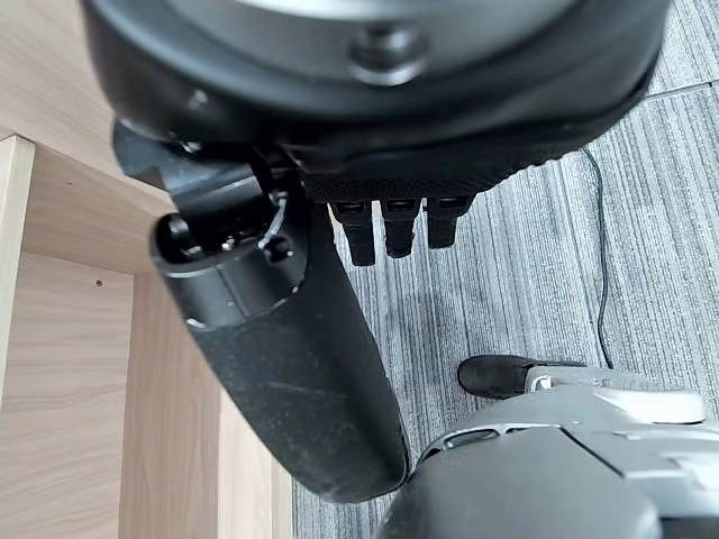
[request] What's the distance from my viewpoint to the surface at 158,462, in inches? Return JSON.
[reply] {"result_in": 24.0}
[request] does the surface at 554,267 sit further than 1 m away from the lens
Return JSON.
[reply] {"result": false}
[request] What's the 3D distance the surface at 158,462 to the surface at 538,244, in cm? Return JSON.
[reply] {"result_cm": 75.0}
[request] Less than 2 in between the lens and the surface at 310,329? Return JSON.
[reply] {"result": false}
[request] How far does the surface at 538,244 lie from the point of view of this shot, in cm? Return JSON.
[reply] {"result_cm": 55.8}
